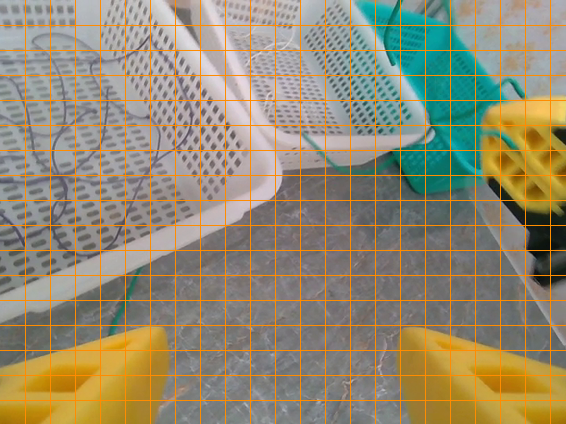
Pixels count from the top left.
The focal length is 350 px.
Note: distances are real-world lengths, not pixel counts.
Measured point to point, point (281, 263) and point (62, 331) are twenty-one centimetres apart.
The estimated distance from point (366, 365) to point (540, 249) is twenty-one centimetres.
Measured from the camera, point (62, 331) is twenty-six centimetres away.
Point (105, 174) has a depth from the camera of thirty-four centimetres.
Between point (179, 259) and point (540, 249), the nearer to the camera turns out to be point (540, 249).
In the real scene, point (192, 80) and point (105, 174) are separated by twelve centimetres, point to point.
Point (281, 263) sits thirty-eight centimetres from the camera.
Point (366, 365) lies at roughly thirty-six centimetres from the camera.
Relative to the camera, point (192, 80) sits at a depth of thirty-four centimetres.
